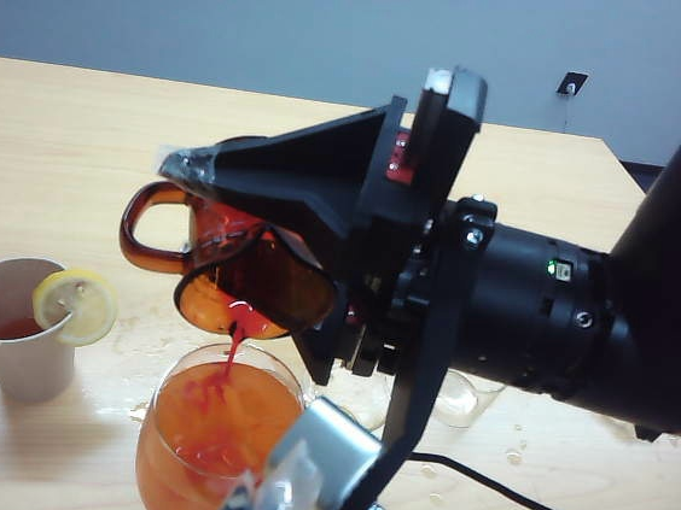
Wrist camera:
Can you estimate how wide the lemon slice actually is? Report lengths in mm. Tell me briefly. My estimate is 54 mm.
Determine whether the paper cup or the goblet is closer to the camera. Tell me briefly. Pretty sure it's the goblet.
From the camera, how far is the lemon slice? Report lengths in mm. Tell me briefly. That's 368 mm.
